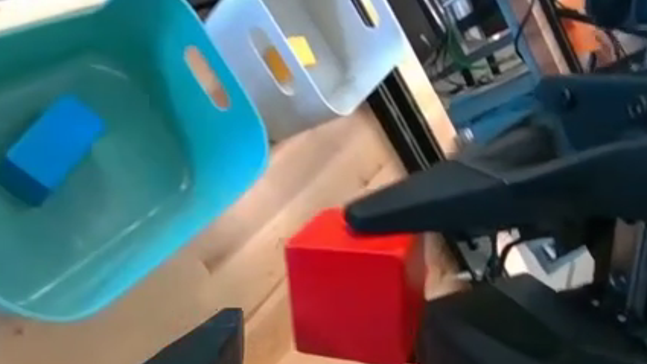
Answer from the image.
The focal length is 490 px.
What is the forward (approach-axis) distance from the jaw tips to the glossy teal plastic bin at (31, 244)? Answer in mm. Reply in plain English.
172 mm more.
what sideways move puts the gripper in line with the glossy teal plastic bin at (31, 244)? Answer in mm. Reply in plain English.
My estimate is 164 mm left.
